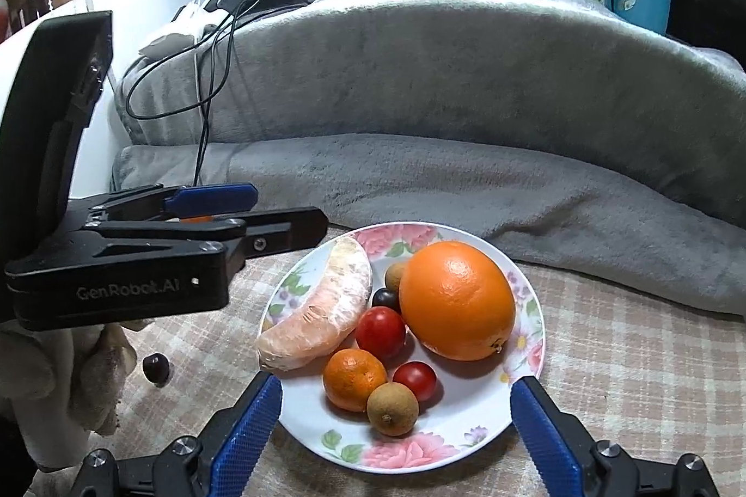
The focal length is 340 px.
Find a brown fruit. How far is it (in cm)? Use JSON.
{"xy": [392, 409], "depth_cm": 15.9}
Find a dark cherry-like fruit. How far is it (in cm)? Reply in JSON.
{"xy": [155, 368], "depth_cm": 21.2}
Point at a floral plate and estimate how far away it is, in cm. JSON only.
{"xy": [445, 454], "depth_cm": 14.8}
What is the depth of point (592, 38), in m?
0.153
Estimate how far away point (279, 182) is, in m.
0.299
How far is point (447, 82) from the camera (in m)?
0.225
